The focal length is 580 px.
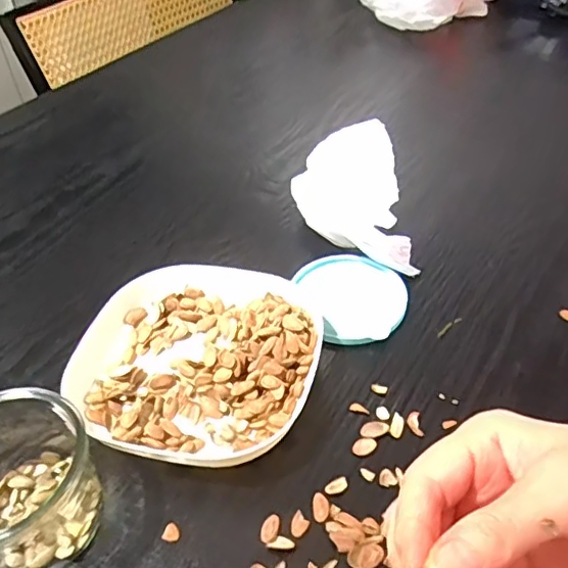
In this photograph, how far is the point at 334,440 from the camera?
32.9cm

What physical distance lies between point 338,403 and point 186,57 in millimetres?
635

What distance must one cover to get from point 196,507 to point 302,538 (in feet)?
0.192

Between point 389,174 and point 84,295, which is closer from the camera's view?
point 84,295

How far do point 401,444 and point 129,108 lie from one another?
0.508m

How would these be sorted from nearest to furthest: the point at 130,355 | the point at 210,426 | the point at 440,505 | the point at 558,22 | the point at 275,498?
1. the point at 440,505
2. the point at 275,498
3. the point at 210,426
4. the point at 130,355
5. the point at 558,22

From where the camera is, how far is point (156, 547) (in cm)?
29.0

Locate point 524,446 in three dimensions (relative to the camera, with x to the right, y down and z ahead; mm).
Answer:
(96, 65, 230)

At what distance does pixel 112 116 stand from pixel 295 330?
0.407 metres

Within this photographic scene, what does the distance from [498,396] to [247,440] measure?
6.00 inches

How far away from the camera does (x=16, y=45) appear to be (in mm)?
804

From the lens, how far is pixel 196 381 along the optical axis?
354mm

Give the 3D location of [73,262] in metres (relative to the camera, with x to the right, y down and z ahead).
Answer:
(-0.168, -0.018, 0.460)

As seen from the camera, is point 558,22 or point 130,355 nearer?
point 130,355

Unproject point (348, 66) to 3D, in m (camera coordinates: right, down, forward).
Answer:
(0.086, -0.288, 0.763)

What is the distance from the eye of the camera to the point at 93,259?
0.458 m

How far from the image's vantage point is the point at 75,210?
0.507 meters

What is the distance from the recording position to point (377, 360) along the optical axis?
0.366 m

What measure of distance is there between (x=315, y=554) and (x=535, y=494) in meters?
0.123

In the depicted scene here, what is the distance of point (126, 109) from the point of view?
657mm

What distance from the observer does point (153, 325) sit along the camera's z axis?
15.40 inches

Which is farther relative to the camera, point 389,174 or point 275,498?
point 389,174

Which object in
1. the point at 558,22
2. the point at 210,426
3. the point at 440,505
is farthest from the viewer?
the point at 558,22
